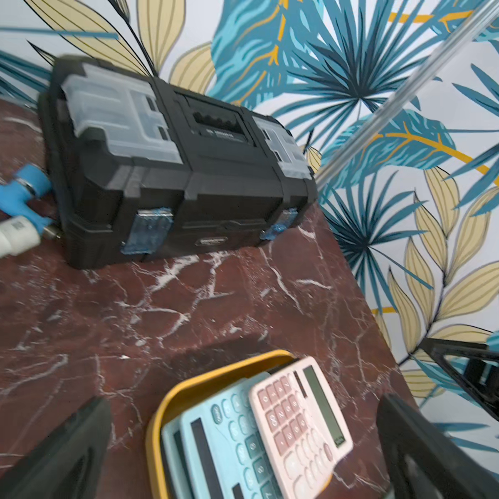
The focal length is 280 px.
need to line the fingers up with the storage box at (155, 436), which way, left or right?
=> From what I can see, left.
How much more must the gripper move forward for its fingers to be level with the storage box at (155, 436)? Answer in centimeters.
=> Estimated 10.7 centimeters.
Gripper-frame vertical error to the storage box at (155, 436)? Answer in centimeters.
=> Shift 19.4 centimeters down.
